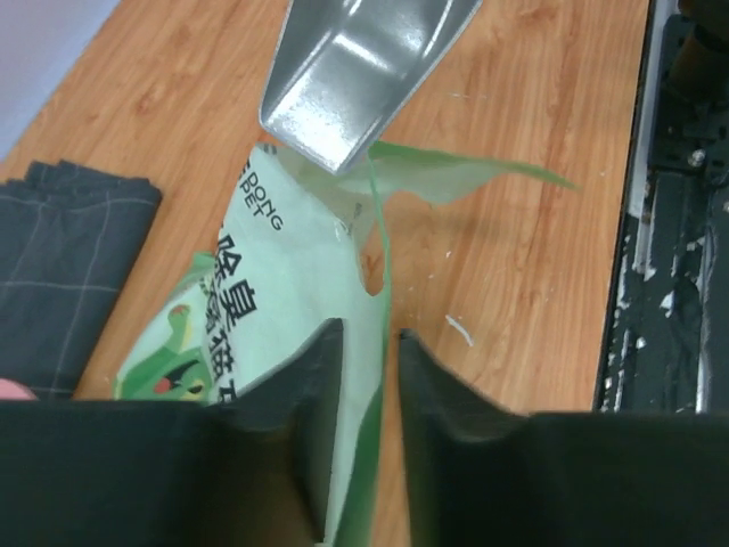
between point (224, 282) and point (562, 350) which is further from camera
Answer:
Point (562, 350)
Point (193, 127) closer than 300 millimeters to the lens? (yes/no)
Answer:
No
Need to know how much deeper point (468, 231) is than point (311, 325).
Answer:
192 millimeters
